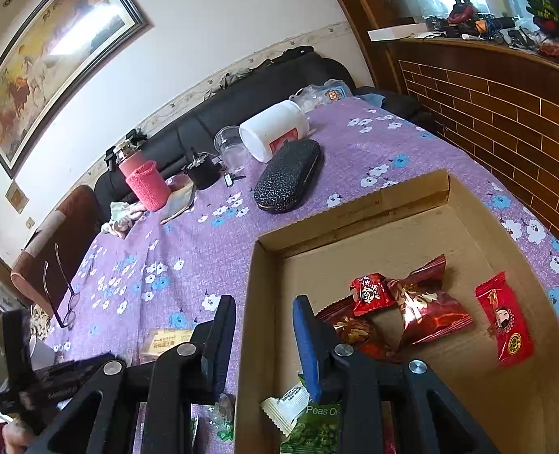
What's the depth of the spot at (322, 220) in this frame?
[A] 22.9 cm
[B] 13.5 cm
A
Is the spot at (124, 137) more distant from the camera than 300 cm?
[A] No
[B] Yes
A
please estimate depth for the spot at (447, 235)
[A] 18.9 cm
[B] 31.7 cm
A
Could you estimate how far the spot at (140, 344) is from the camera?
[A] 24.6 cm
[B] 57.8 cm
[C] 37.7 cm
A
